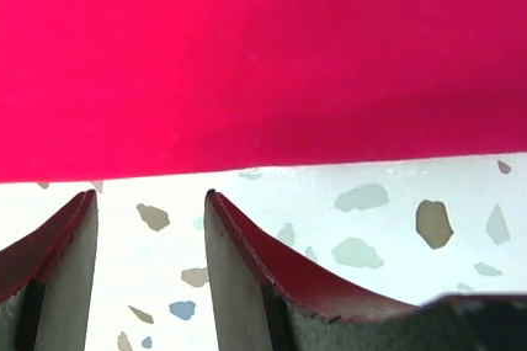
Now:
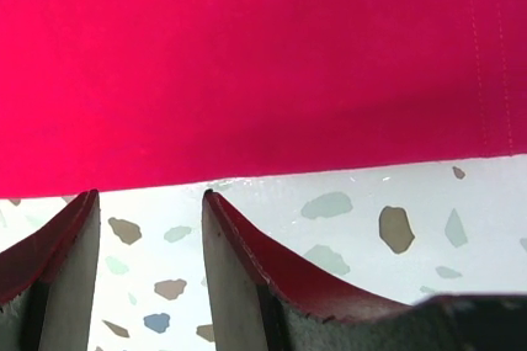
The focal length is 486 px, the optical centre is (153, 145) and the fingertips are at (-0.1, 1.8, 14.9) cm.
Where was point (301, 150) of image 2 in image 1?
[336, 141]
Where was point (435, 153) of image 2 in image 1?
[478, 149]
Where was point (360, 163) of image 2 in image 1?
[396, 156]
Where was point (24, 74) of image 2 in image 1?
[52, 58]
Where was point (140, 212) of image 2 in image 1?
[169, 199]
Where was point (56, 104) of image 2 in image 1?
[83, 89]
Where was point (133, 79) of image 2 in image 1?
[163, 65]
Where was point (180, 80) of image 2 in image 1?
[211, 67]
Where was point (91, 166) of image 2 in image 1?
[117, 153]
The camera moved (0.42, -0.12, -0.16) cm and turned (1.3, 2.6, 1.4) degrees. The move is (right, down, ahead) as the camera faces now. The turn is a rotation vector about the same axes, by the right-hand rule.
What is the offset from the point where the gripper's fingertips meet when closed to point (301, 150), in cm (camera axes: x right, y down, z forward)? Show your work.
Match in image 1: (336, 141)
Lens distortion: small, but the parallax is too slight for a reliable depth
Estimated depth ≈ 19.5 cm
Right of the camera = (x - centre x) * depth / focal length = (301 - 153) * 19.5 / 486 = 5.9 cm
Down from the camera = (y - centre y) * depth / focal length = (150 - 145) * 19.5 / 486 = 0.2 cm
Offset = (right, down, depth) - fingertips = (5.9, 0.2, 19.5) - (-0.1, 1.8, 14.9) = (6.0, -1.6, 4.6) cm
Between the fingers? no
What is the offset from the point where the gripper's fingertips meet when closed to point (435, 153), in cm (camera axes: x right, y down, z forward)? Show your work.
Match in image 1: (478, 149)
Lens distortion: small, but the parallax is too slight for a reliable depth
Estimated depth ≈ 17.3 cm
Right of the camera = (x - centre x) * depth / focal length = (435 - 153) * 17.3 / 486 = 10.0 cm
Down from the camera = (y - centre y) * depth / focal length = (153 - 145) * 17.3 / 486 = 0.3 cm
Offset = (right, down, depth) - fingertips = (10.0, 0.3, 17.3) - (-0.1, 1.8, 14.9) = (10.1, -1.5, 2.4) cm
Between the fingers? no
